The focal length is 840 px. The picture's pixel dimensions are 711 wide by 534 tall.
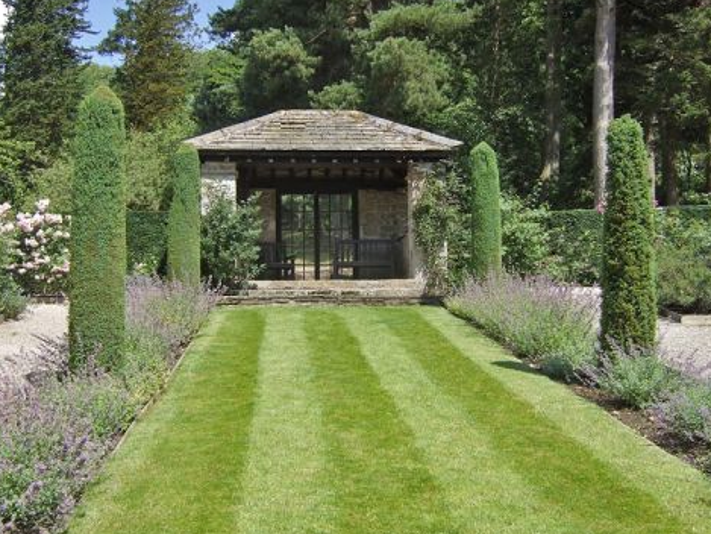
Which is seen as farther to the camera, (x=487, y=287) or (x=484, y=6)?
(x=484, y=6)

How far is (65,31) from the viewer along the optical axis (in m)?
36.6

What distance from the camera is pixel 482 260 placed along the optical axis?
16334 millimetres

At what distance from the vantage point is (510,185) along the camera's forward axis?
27485mm

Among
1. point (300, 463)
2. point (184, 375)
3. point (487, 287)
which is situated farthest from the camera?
point (487, 287)

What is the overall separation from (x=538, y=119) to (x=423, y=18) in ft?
17.6

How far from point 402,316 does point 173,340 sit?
218 inches

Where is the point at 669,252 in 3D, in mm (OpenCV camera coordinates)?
(6023, -276, 16144)

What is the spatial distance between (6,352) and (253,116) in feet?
72.6

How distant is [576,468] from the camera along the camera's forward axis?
6.26 meters

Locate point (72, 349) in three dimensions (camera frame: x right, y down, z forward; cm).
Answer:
(-281, 82, 829)

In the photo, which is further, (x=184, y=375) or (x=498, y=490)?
(x=184, y=375)

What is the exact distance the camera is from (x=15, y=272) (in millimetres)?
17879

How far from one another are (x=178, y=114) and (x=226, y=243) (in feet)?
77.3

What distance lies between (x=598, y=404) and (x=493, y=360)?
2.53 metres

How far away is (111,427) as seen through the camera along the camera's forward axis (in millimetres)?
7012

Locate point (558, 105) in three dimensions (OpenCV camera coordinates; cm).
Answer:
(650, -517, 2691)

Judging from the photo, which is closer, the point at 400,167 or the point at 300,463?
the point at 300,463

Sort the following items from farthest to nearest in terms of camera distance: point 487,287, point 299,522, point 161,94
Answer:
1. point 161,94
2. point 487,287
3. point 299,522

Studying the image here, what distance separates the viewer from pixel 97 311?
8291 mm

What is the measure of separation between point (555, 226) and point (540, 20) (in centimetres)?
1252

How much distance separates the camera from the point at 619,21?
26.2m

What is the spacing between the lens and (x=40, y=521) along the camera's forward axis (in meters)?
5.00
